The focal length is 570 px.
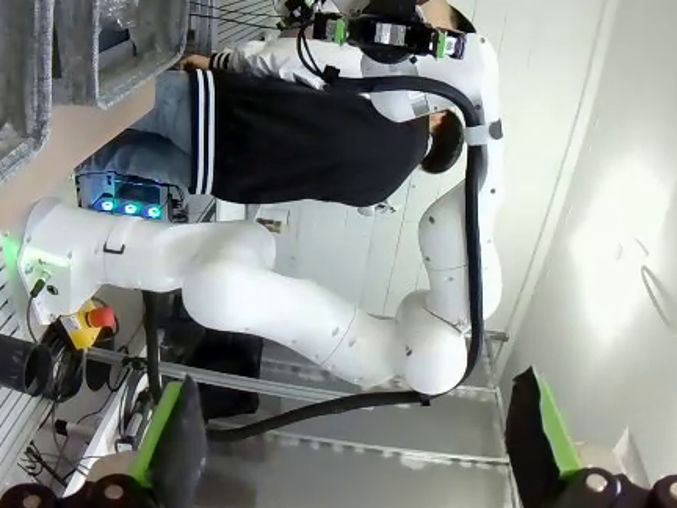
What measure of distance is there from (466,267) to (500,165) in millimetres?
150

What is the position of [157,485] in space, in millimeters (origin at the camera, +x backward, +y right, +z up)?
(-104, -36, -47)

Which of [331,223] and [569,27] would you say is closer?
[569,27]

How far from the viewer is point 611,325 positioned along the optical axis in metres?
2.622

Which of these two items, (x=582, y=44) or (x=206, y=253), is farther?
(x=582, y=44)

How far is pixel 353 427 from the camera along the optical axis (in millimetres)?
3428

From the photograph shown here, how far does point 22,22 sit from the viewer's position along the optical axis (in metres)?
0.435

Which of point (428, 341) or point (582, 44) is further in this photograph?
point (582, 44)

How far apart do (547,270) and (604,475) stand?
12.353 ft

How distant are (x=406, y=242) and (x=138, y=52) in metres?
3.125

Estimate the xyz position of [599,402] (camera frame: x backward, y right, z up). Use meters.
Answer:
(-2.633, 1.332, -0.758)

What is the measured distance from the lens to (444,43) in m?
0.515

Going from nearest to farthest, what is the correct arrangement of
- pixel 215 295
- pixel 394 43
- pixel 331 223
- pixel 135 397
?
pixel 394 43, pixel 215 295, pixel 135 397, pixel 331 223

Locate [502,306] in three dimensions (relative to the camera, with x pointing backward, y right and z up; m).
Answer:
(-3.961, 1.175, -0.378)

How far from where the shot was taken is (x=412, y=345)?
792 mm

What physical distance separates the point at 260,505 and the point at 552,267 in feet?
7.608

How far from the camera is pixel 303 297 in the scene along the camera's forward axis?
79.0 cm

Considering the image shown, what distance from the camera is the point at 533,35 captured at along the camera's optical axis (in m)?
2.984

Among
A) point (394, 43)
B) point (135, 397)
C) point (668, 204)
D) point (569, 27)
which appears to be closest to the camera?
point (394, 43)

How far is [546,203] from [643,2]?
144.3cm

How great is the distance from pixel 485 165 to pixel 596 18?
2.796 meters

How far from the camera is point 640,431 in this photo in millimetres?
2195

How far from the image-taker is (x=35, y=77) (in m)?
0.461
